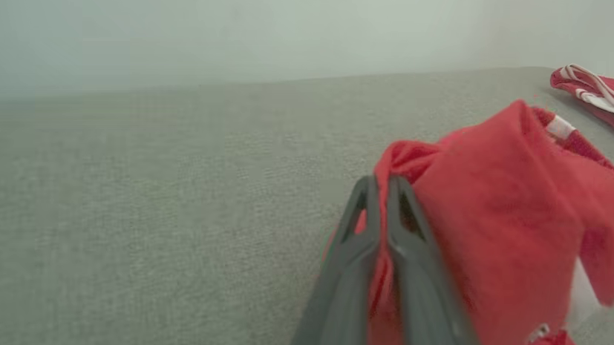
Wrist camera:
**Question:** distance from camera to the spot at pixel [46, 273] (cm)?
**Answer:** 17.9 centimeters

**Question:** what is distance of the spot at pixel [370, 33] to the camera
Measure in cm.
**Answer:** 52.3 centimeters

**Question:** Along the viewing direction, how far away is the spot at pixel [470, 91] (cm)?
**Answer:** 40.3 centimeters

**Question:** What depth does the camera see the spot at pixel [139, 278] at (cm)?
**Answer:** 18.1 centimeters

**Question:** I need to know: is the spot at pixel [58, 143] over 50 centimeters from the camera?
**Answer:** No

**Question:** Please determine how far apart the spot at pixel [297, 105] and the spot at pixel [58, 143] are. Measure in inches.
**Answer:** 6.6 inches

